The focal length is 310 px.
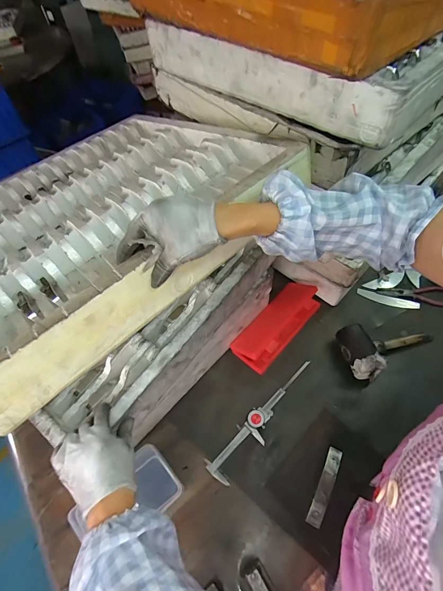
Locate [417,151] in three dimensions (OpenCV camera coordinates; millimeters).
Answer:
(398, -291, 628)

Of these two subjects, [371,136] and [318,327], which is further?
[318,327]

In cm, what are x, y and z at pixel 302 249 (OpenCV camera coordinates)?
(9.1, -5.2, 34.7)

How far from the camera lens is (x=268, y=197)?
0.343 meters

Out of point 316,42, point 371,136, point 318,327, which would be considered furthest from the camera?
point 318,327

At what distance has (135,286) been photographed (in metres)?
0.358

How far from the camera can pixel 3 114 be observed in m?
1.443

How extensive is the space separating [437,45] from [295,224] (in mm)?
450

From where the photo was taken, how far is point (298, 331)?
811 mm

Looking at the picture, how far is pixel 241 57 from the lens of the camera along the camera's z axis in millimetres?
515

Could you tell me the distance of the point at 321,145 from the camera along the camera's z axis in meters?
0.505

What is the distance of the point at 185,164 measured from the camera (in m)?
0.514

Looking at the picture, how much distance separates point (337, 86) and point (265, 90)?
14.3 centimetres

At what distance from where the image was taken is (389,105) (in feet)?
1.371

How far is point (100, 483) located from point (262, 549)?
15.58 inches

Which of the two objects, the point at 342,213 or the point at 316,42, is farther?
the point at 316,42

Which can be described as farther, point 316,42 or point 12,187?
point 12,187

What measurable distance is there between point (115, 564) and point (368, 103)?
635 mm

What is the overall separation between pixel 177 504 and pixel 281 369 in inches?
14.18

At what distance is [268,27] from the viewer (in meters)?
0.440

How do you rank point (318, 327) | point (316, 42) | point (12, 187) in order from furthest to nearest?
point (318, 327) > point (12, 187) > point (316, 42)

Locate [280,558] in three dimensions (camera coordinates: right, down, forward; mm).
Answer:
(109, 492, 579)

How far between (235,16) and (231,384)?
2.237ft
